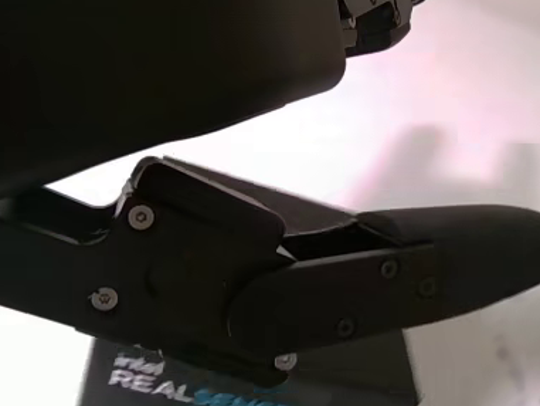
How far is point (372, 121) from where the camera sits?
16.17 inches

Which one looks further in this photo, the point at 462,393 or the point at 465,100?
the point at 465,100

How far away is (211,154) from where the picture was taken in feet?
1.074

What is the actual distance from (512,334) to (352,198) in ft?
0.394

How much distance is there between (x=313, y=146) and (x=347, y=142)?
3.0cm

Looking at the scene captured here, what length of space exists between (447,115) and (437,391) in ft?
0.856

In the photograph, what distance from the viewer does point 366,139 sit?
0.391 m

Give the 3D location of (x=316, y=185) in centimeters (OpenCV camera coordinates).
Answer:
(2.9, -1.1, 33.8)

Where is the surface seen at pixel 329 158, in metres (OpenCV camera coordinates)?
(0.039, -0.029, 0.363)

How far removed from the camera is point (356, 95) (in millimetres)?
430

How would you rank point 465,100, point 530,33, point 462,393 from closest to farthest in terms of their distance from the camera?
point 462,393, point 465,100, point 530,33

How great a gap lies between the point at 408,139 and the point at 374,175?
6.3cm

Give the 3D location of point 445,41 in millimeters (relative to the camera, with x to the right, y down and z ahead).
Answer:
(181, -166, 564)

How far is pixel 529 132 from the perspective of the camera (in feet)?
1.564

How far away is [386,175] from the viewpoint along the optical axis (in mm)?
368

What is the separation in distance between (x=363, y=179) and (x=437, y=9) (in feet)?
1.180

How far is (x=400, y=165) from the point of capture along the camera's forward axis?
15.02 inches

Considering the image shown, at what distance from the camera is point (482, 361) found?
282 mm

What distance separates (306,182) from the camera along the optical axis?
1.105 feet

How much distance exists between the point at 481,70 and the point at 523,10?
19.9cm

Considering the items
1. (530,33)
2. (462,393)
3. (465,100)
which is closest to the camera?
(462,393)
